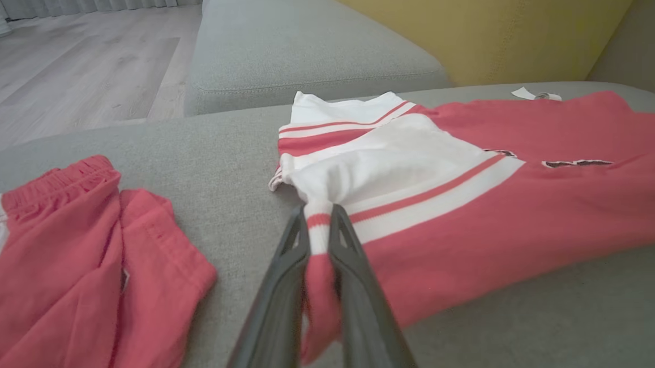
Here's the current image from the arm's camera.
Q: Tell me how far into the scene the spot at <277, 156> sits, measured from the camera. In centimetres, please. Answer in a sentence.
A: In this image, the depth of the spot at <277, 156> is roughly 25.4 cm.
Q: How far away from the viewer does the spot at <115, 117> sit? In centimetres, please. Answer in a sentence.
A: From where the picture was taken, the spot at <115, 117> is about 105.1 cm away.
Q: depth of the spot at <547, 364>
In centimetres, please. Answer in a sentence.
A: The distance between the lens and the spot at <547, 364> is 13.7 cm.
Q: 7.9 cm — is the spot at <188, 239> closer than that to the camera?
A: no
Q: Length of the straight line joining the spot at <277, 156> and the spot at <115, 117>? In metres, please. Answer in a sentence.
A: The 3D distance between the spot at <277, 156> and the spot at <115, 117> comes to 1.150 m.
